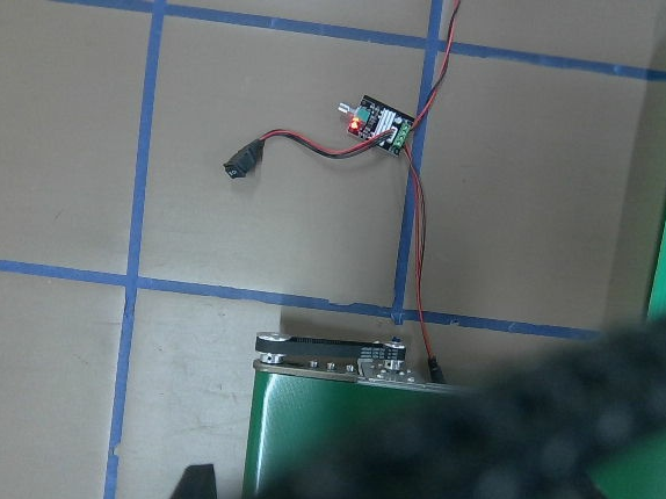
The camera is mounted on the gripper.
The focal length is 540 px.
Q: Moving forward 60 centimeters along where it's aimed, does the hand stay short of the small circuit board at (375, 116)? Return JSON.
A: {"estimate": false}
